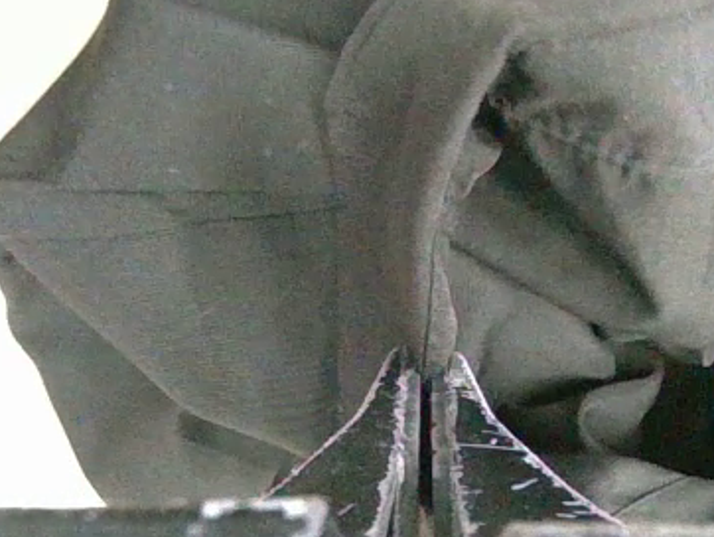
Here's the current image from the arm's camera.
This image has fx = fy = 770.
**Question:** From the camera's point of view, how much farther is pixel (10, 283) than the shirt at (574, 97)? (in cm)
**Answer:** 4

**Question:** Depth to pixel (709, 476), please. (in cm)
**Answer:** 22

**Question:** Give the depth of pixel (665, 433) relative to the camera. (in cm)
**Answer:** 23

**Question:** Calculate the distance from the shirt at (574, 97) to pixel (231, 93). (in cm)
**Answer:** 8

**Question:** camera to pixel (657, 312) distance pls
(in cm)
**Answer:** 18

**Question:** If you stretched a string from pixel (350, 508) straight to pixel (709, 476), how long would it be? (in cm)
**Answer:** 18

**Question:** Find the distance between pixel (350, 508) and the camera. (in cm)
**Answer:** 8

